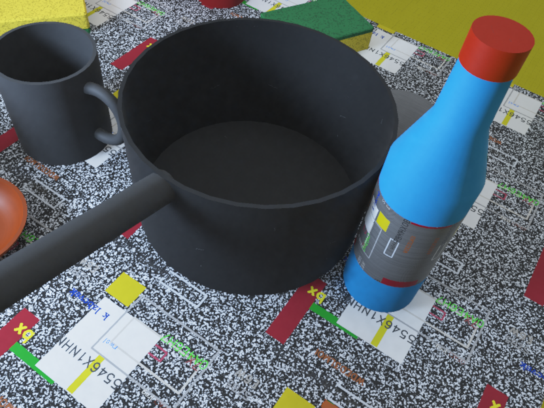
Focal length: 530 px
So which is further, the pot at (238, 146) or the bottle at (434, 171)?
[A] the bottle
[B] the pot
Answer: [B] the pot
Determine the distance from point (75, 63) to the bottle at (434, 171).
[A] 345 mm
[B] 739 mm
Answer: [A] 345 mm
What's the range from the camera to the mug at (60, 105)?
[A] 425 mm
[B] 1876 mm
[C] 893 mm
Answer: [A] 425 mm
which one is more distant point (417, 271) or point (304, 139)
[A] point (304, 139)
[B] point (417, 271)
Answer: [A] point (304, 139)
I want to know how far the pot at (238, 146) is from point (362, 144).
[A] 254 mm
[B] 120 mm
Answer: [B] 120 mm
